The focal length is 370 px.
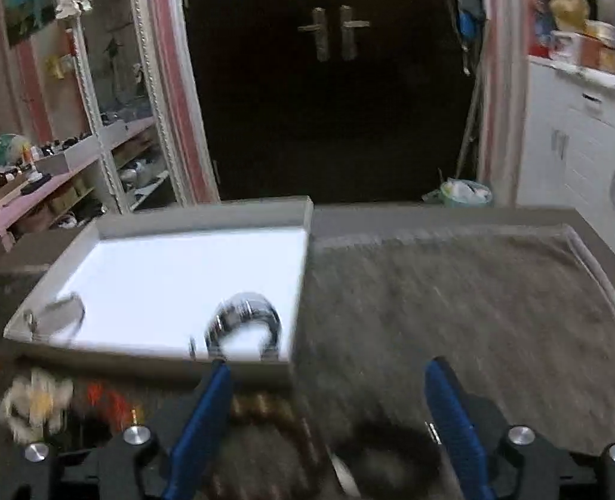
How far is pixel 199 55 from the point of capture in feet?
5.26

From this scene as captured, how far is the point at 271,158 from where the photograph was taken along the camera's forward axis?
1.89 meters

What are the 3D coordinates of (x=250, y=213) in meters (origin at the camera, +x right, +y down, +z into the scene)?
(-0.071, -0.045, 0.451)

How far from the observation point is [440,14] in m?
1.36

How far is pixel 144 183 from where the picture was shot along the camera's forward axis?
208.6 centimetres

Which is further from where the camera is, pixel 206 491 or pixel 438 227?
pixel 438 227

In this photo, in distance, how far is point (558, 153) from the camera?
3.486 ft

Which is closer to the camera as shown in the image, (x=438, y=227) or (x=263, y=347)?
(x=263, y=347)

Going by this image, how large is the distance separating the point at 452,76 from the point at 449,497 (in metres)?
1.78

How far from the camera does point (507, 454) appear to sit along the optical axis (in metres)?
0.07

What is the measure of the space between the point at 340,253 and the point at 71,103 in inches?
69.61

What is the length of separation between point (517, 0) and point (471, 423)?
64.41 inches

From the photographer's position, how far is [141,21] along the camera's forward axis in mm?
1212

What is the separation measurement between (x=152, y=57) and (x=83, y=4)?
509 mm

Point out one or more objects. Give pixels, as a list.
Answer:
- black cord bracelet [372, 487]

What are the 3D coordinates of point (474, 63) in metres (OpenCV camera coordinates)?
(0.779, -0.904, 1.460)

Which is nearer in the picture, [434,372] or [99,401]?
[434,372]

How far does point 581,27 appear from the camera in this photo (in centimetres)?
91.5
